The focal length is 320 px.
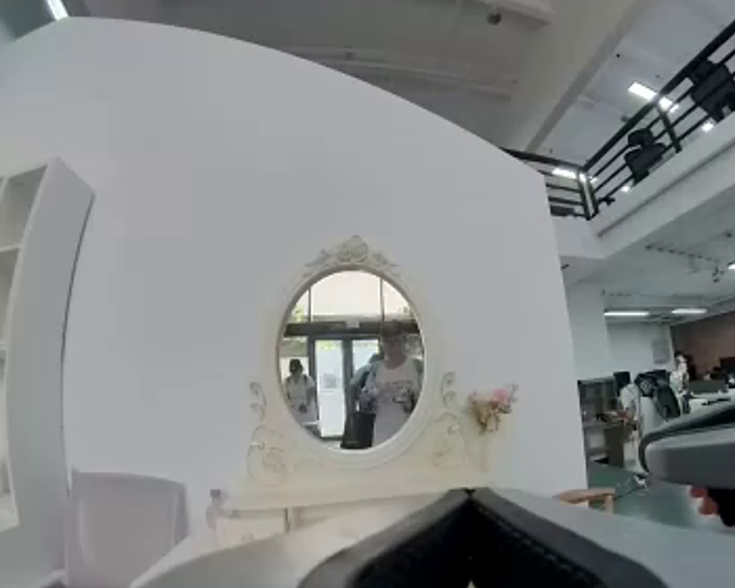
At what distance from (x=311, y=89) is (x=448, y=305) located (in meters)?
1.117

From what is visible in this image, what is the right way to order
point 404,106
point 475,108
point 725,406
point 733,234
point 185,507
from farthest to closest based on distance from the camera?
point 475,108 → point 733,234 → point 404,106 → point 185,507 → point 725,406

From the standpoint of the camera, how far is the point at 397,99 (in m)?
1.355

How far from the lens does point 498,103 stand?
4.886 m

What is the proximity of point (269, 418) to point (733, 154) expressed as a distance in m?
3.242

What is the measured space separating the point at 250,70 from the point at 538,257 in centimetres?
153.6

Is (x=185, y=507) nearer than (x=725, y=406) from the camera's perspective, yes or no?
No

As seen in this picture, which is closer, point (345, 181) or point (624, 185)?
point (345, 181)

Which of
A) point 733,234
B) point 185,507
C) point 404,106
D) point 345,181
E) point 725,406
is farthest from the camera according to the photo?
point 733,234

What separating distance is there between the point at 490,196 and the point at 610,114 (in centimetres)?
520.1

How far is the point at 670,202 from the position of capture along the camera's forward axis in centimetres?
201.9

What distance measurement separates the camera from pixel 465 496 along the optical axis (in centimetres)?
8.7

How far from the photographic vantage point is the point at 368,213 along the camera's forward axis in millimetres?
1130

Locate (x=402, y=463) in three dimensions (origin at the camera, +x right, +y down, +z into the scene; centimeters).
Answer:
(8.5, 50.9, 87.8)

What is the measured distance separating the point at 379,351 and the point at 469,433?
0.394 m

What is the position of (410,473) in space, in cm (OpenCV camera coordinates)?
(10.8, 54.2, 86.7)

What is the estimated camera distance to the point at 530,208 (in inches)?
48.06

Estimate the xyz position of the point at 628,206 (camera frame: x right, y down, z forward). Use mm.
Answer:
(2644, -1027, 2567)

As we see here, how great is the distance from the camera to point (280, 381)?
0.960 m

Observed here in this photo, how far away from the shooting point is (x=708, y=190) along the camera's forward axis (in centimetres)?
156.8

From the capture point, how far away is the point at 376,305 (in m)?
1.066

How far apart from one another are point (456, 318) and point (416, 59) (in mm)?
5179

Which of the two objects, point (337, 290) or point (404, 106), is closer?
point (337, 290)
